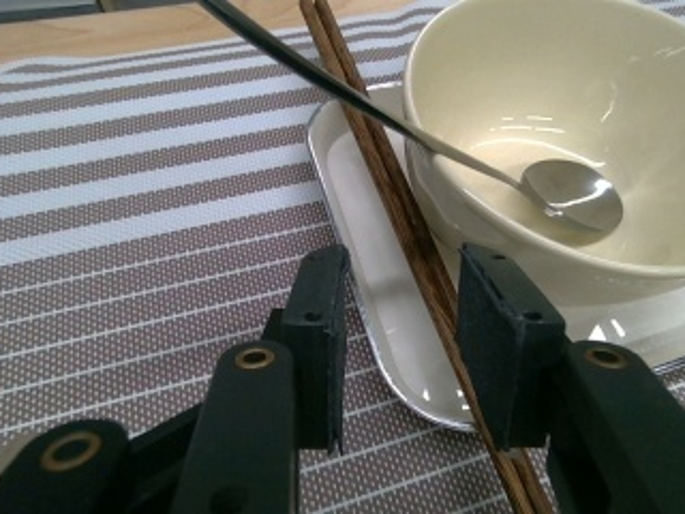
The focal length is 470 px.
Q: Not the pixel distance, the real one: how far is the small white plate at (373, 311) from the cream bowl at (609, 140)?
A. 6.6 cm B. 1.9 cm C. 3.6 cm D. 12.3 cm
A: D.
Q: How much farther off is the cream bowl at (609, 140) than the surface at (358, 429)?
A. 5.4 cm B. 12.6 cm C. 8.2 cm D. 3.5 cm
A: D.
Q: Judging from the image, how far is the metal spoon at (566, 198) from the surface at (501, 114)?
A. 4.3 cm B. 9.1 cm
A: A.
Q: From the viewpoint of this shot, is the metal spoon at (566, 198) under 9 cm away?
A. No B. Yes
A: A.
Q: Need to know the nearer one: the small white plate at (373, 311) or the surface at (80, 178).
A. the small white plate at (373, 311) B. the surface at (80, 178)
A: A.
Q: depth check: the surface at (377, 135) vs the surface at (339, 457), which is farther
A. the surface at (339, 457) B. the surface at (377, 135)
A: B.
Q: What distance is the surface at (501, 114) from the camera at?
A. 37.7 cm B. 74.9 cm C. 18.9 cm
A: C.
